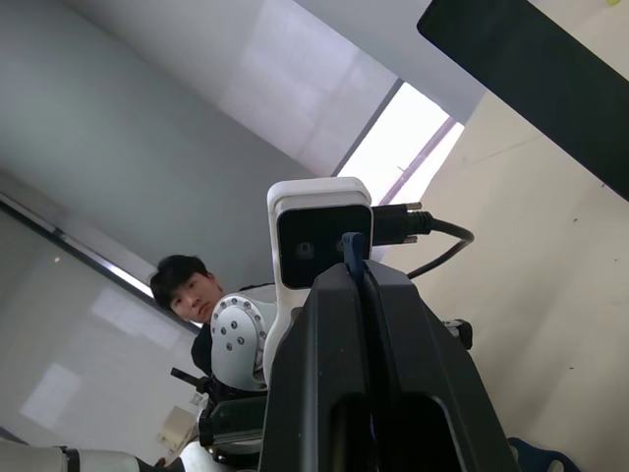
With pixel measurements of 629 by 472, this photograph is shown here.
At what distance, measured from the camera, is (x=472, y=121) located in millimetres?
689

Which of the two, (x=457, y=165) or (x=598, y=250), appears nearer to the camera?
(x=598, y=250)

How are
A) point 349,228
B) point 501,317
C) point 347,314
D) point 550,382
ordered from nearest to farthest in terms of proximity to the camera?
point 347,314 → point 349,228 → point 550,382 → point 501,317

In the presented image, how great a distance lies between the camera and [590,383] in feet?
0.637

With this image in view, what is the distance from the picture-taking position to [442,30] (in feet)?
0.626

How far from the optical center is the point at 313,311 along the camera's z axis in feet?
0.231

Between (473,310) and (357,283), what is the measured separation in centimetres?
27.9

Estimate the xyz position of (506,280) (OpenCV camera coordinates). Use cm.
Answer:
(15.6, 3.6, 31.0)

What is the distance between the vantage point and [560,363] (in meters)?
0.217

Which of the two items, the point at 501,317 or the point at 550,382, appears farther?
the point at 501,317

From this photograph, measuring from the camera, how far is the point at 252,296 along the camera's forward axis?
272 millimetres

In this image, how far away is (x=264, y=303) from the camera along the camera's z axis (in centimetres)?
26.0

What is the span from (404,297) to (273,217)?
0.101m

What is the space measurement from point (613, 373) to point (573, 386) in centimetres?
2.1

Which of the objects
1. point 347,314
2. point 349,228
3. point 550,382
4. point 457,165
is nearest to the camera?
point 347,314

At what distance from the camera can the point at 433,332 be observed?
67 millimetres

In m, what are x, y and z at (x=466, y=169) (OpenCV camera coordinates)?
(0.224, -0.097, 0.564)

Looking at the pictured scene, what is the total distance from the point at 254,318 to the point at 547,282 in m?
0.204

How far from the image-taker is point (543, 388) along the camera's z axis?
0.714ft

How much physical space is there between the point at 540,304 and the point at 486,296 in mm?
61

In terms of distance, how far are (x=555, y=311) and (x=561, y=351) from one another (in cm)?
3.1

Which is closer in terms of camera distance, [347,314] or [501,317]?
[347,314]

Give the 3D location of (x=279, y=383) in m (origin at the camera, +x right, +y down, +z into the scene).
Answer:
(-0.005, 0.024, 0.063)
